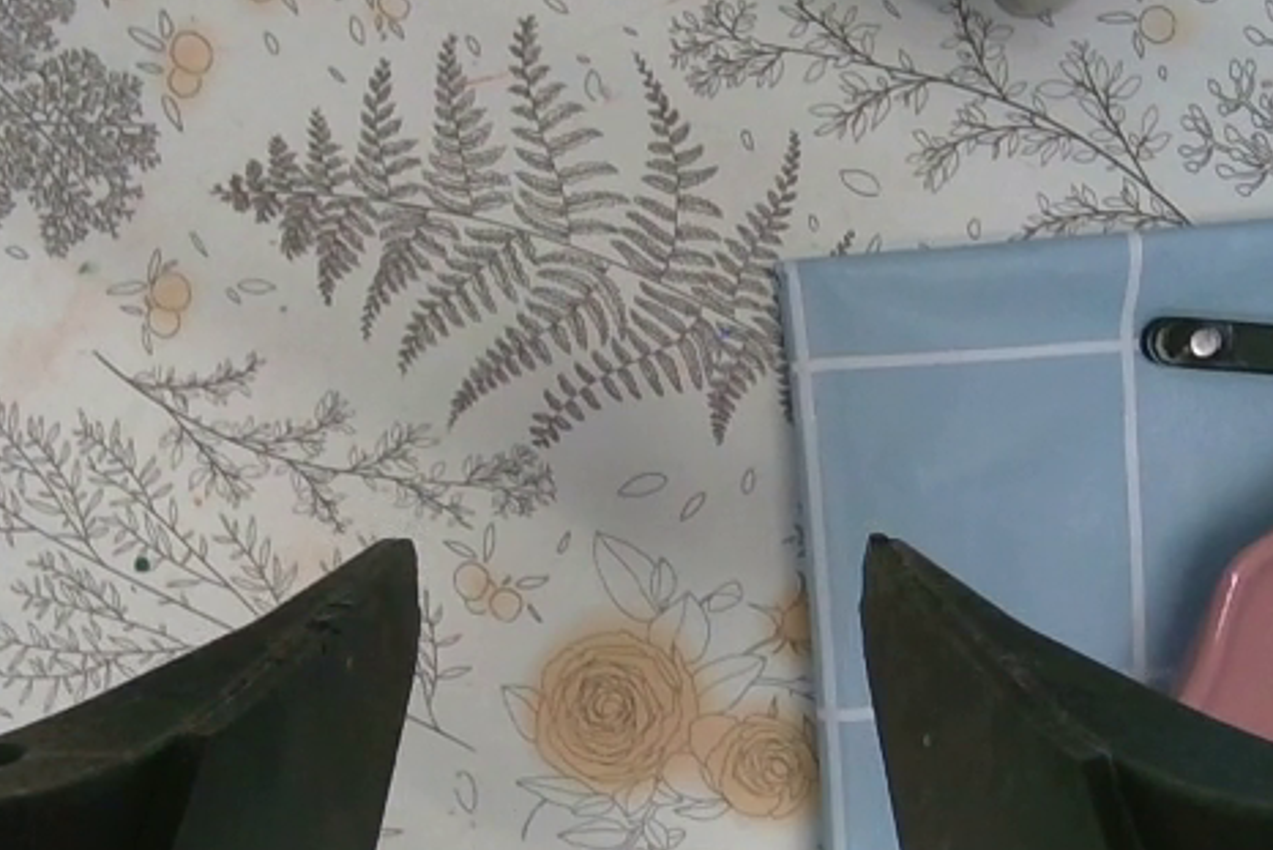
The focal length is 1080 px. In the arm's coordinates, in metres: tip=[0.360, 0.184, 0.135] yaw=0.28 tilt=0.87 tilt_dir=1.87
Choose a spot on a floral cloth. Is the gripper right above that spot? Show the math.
Floral cloth: pixel (310, 154)
Where the gripper would land: (657, 501)
Offset right in the image ≈ -0.087 m
Offset up in the image ≈ 0.087 m
Image right, in the arm's axes = (cos(yaw), sin(yaw)) = (cos(0.28), sin(0.28)) = (0.961, 0.276)
Image up, in the arm's axes = (-sin(yaw), cos(yaw)) = (-0.276, 0.961)
Move = offset right × image right + offset up × image up = -0.087 × (0.961, 0.276) + 0.087 × (-0.276, 0.961) = (-0.108, 0.060) m
Target = tip + move = (0.360, 0.184) + (-0.108, 0.060) = (0.252, 0.244) m
Length of the move = √((-0.108)² + 0.060²) = 0.124 m
Lined up (within 0.02 m)? 0.124 ≥ 0.02, so no
